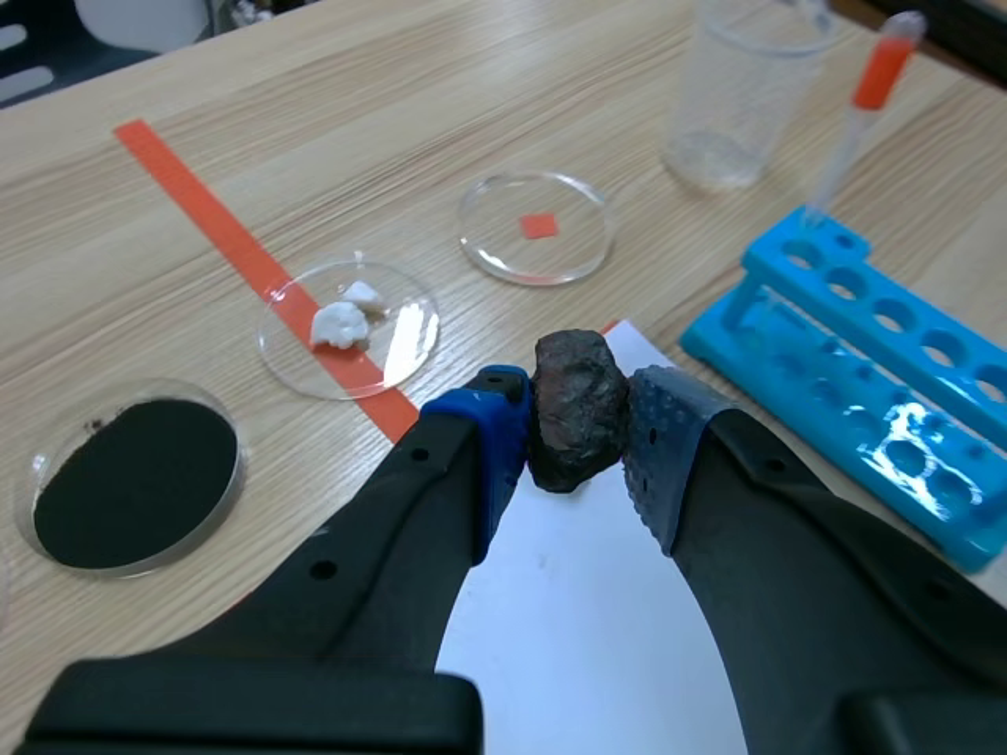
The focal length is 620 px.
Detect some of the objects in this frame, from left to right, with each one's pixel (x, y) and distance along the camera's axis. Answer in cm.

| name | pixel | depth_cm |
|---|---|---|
| black chair | [57, 40] | 81.1 |
| black powder | [148, 477] | 25.9 |
| white chunk | [339, 324] | 29.7 |
| white chunk | [361, 294] | 31.1 |
| orange tape strip | [390, 411] | 28.9 |
| clear petri dish | [400, 342] | 31.0 |
| clear petri dish | [531, 228] | 36.0 |
| orange square | [532, 225] | 36.1 |
| white paper | [575, 633] | 24.2 |
| clear plastic cup | [749, 63] | 32.2 |
| blue test tube rack | [885, 384] | 29.9 |
| orange tape strip | [888, 58] | 20.4 |
| test tube | [902, 32] | 19.8 |

